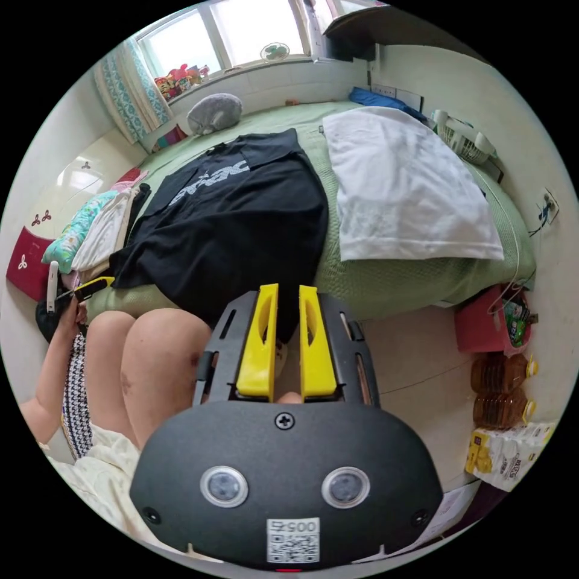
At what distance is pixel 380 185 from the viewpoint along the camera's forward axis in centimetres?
18.2

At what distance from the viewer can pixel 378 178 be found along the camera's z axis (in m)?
0.184

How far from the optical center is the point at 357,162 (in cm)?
20.7

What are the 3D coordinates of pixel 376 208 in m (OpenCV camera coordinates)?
(0.113, -0.106, 0.183)

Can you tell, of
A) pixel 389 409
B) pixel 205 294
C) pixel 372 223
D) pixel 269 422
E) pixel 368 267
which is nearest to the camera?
pixel 269 422

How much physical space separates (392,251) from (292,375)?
1.988 ft

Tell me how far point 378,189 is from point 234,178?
1.129 feet

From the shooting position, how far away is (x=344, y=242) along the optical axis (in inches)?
8.47

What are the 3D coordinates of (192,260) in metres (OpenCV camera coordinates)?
(-0.175, -0.058, 0.277)

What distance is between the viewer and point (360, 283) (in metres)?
0.240

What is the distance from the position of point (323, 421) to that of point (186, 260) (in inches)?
12.92

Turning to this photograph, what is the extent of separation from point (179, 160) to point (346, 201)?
1.000m

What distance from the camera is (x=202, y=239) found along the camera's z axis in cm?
27.8

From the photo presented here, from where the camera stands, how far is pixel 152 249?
0.306 meters

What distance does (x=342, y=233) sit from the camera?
22.0 centimetres

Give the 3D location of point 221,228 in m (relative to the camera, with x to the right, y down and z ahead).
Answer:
(-0.116, -0.110, 0.268)

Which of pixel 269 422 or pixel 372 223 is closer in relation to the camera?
pixel 269 422

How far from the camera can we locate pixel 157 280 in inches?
11.04

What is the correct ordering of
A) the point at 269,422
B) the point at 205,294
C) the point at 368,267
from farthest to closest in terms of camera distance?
the point at 205,294 > the point at 368,267 > the point at 269,422

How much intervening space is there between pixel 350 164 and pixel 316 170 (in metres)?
0.117

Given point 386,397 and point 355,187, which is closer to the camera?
point 355,187

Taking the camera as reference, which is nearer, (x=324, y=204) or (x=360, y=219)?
(x=360, y=219)

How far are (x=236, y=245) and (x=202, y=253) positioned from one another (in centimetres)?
7.1
